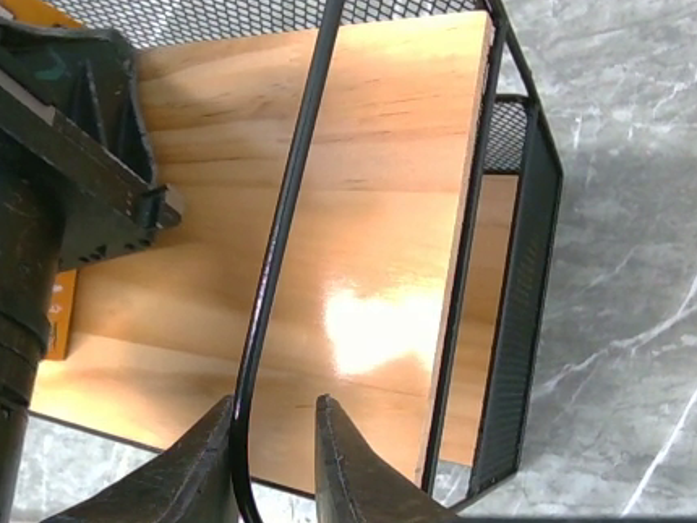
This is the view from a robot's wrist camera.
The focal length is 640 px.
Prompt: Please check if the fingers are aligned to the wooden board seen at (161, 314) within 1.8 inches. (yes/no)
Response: no

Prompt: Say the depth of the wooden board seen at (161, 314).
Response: 9.1 inches

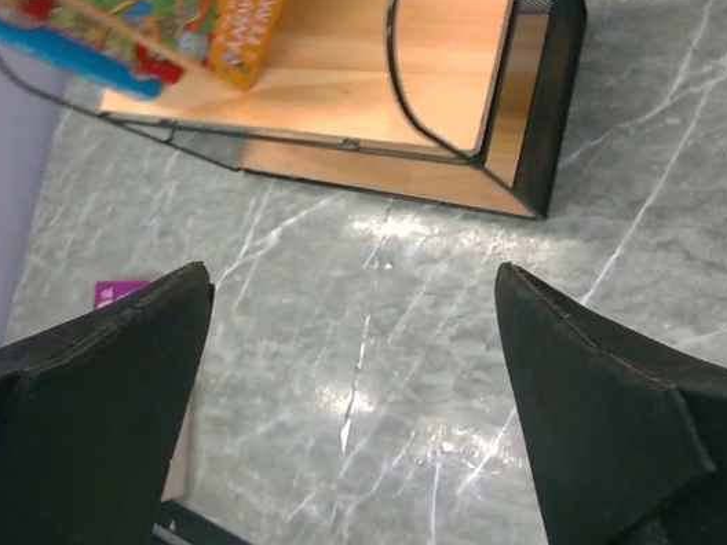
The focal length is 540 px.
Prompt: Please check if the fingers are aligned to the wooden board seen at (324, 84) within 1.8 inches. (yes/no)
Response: no

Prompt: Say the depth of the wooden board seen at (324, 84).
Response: 11.5 inches

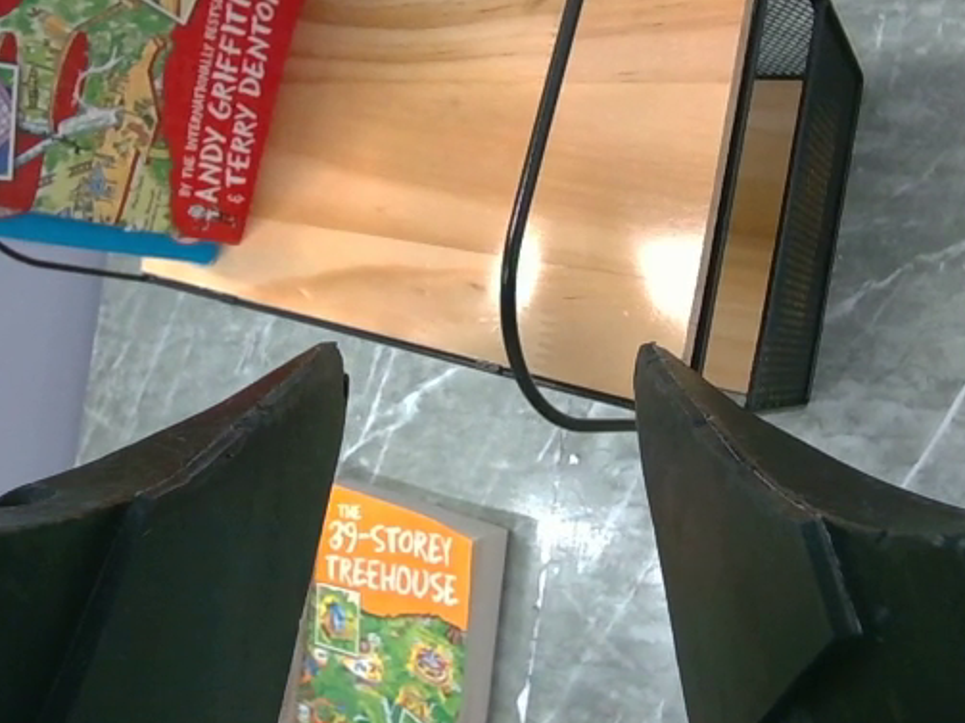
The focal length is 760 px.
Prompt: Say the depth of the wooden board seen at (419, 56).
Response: 11.3 inches

